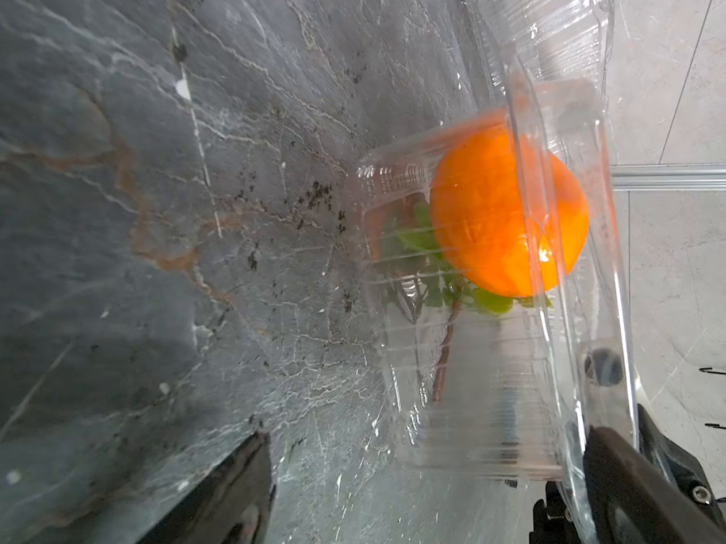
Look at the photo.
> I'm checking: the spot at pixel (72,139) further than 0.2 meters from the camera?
no
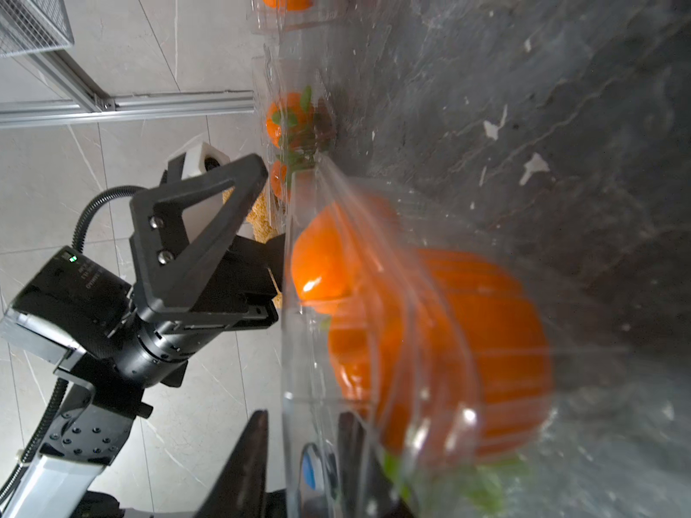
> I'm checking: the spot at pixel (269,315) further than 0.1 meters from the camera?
yes
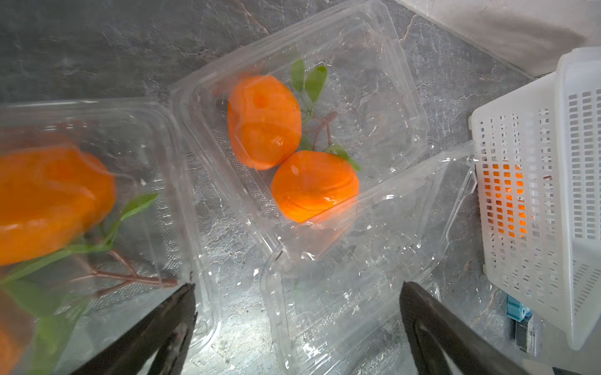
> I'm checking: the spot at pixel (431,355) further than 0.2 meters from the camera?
no
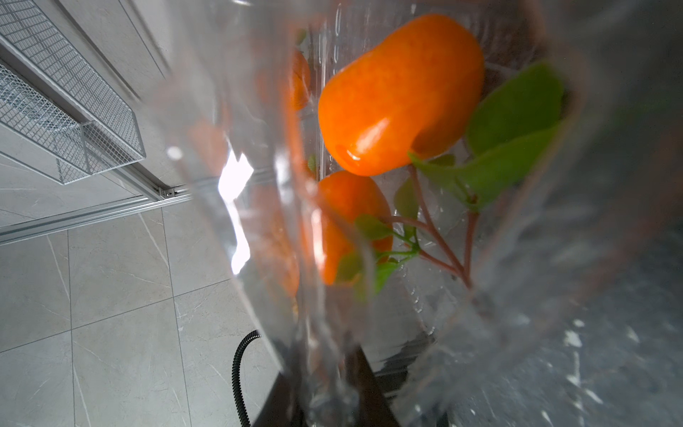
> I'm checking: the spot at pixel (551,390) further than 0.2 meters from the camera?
no
